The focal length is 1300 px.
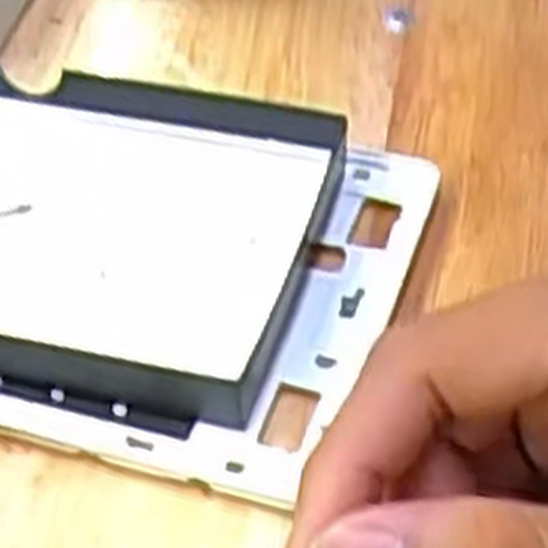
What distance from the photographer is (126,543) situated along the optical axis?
0.281 meters

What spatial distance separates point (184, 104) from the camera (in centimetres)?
36.1

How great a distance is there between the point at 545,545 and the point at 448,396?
0.100ft

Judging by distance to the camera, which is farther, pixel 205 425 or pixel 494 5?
pixel 494 5

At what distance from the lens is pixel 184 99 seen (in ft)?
1.182

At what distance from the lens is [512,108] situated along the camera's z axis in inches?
15.34

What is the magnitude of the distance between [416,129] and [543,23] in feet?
0.215

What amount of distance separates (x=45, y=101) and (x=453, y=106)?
0.385ft

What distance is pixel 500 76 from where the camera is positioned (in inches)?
15.73

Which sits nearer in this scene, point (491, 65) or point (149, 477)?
point (149, 477)

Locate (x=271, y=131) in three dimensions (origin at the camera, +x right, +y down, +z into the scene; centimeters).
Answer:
(-0.1, -3.8, 35.9)

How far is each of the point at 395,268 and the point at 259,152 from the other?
53mm

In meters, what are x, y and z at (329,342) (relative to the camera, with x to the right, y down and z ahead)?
(0.013, 0.017, 0.318)

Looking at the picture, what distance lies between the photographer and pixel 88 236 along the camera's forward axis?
0.342 meters

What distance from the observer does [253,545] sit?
279 millimetres

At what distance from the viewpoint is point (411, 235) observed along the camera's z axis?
34.3 centimetres

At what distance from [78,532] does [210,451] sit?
0.116ft

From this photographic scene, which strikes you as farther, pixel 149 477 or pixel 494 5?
pixel 494 5

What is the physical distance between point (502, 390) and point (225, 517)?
0.270ft

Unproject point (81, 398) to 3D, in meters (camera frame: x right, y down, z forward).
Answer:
(-0.045, 0.029, 0.303)

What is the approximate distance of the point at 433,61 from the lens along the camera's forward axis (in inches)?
15.78
